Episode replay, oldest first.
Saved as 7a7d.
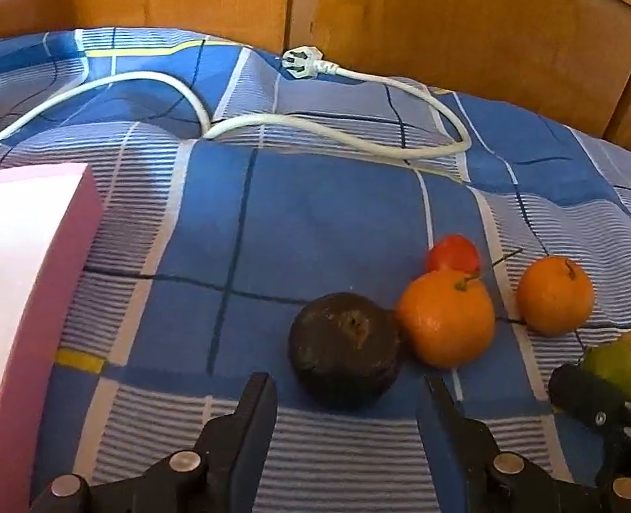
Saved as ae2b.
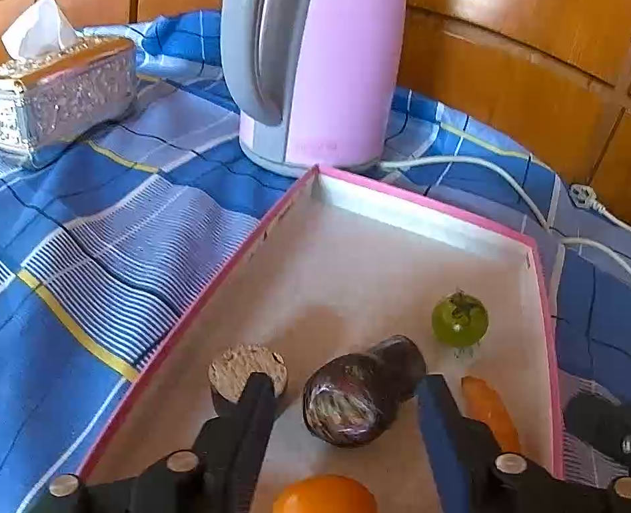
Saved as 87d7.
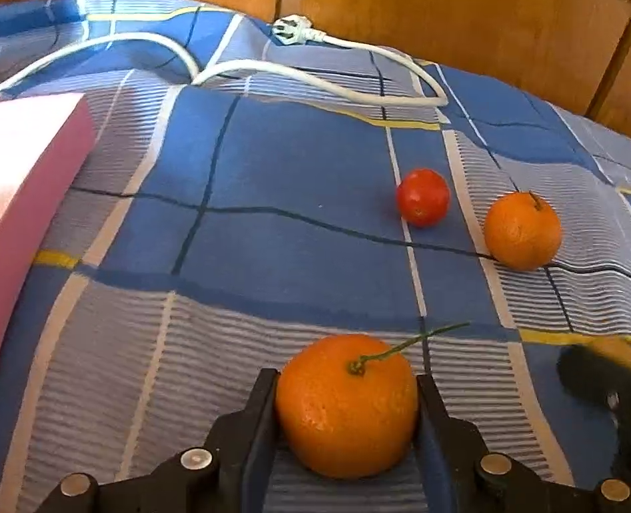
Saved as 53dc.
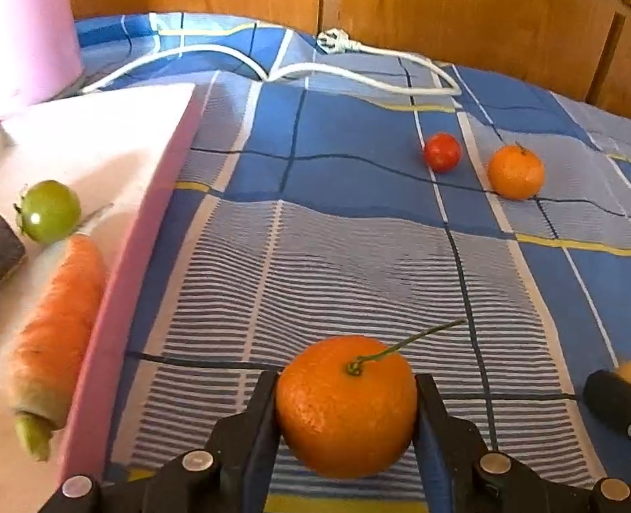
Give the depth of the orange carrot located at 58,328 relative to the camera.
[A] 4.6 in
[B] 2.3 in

A

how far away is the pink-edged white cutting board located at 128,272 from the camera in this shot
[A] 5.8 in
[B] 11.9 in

A

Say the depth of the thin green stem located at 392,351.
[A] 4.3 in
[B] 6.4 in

A

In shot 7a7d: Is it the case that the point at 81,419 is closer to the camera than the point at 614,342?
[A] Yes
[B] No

A

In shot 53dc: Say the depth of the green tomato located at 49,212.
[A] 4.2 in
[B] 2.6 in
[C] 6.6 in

C

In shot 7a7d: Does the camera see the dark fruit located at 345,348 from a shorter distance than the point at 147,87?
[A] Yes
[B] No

A

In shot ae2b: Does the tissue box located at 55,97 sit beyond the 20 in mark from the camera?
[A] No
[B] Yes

A

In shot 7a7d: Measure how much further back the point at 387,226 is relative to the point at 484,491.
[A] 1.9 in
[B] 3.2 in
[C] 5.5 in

C

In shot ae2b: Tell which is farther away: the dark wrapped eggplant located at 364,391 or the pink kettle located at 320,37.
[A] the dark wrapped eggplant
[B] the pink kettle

B

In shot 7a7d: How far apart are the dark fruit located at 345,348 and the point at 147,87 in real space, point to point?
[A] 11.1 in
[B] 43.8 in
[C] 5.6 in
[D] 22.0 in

A

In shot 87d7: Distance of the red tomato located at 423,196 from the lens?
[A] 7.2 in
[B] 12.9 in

A

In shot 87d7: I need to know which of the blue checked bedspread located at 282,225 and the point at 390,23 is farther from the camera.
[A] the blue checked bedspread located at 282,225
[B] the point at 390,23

B

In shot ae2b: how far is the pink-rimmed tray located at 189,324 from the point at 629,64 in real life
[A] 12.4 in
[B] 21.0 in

B

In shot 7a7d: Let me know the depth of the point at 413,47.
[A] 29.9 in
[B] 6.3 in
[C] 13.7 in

C

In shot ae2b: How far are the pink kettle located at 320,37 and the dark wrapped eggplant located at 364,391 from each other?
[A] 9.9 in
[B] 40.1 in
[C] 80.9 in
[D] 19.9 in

A

